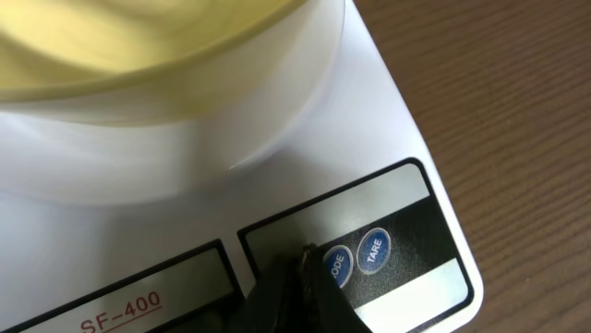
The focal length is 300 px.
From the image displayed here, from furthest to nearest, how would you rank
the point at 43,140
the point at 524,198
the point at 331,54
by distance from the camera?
the point at 524,198, the point at 331,54, the point at 43,140

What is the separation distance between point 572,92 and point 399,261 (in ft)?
0.420

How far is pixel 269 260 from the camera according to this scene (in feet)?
0.314

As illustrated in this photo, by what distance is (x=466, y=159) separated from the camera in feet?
0.433

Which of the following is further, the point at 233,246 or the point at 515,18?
the point at 515,18

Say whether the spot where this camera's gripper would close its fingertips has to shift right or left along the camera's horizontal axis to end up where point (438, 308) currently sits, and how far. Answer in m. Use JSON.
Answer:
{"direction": "right", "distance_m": 0.049}

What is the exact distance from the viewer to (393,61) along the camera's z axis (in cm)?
13.8

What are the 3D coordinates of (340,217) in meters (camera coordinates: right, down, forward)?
(0.014, 0.017, 0.100)

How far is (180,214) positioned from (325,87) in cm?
6.4

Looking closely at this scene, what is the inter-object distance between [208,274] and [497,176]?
12.6cm

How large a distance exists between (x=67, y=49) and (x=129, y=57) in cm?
1.5

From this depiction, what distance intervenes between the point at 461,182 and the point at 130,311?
13.3 centimetres

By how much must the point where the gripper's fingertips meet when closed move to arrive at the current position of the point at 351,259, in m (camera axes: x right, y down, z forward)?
(0.019, -0.003, 0.004)

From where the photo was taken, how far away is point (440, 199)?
106mm

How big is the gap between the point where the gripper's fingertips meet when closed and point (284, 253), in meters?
0.007

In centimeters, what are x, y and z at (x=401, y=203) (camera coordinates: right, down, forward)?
(3.6, 1.3, 10.4)

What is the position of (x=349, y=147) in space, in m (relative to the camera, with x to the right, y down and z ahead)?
(0.018, -0.007, 0.104)

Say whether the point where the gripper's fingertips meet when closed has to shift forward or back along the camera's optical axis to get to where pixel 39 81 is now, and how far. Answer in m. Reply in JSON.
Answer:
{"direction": "back", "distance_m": 0.018}

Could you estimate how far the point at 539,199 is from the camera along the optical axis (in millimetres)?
132

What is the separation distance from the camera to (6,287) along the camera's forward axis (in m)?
0.085

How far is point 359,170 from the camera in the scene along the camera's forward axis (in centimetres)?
10.3

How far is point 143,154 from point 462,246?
112 mm

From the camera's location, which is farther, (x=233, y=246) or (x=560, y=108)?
(x=560, y=108)

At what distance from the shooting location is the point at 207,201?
0.312 feet

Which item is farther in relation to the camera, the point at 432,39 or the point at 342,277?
the point at 432,39

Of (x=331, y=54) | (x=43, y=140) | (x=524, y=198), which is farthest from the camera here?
(x=524, y=198)

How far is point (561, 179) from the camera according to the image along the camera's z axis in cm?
13.5
